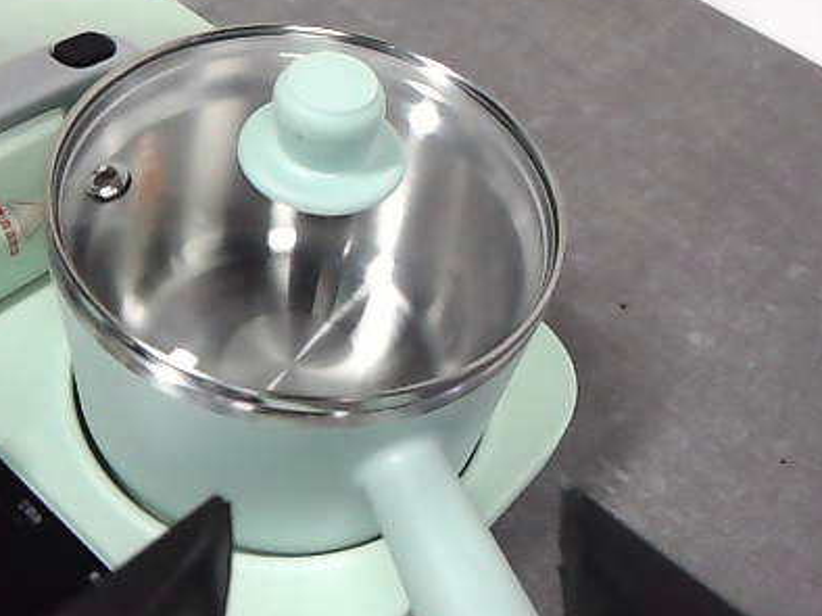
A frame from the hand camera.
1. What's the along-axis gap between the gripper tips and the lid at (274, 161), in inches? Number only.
6.3
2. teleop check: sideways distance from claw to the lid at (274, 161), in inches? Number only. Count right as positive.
-1.4
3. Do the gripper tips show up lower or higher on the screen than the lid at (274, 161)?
lower
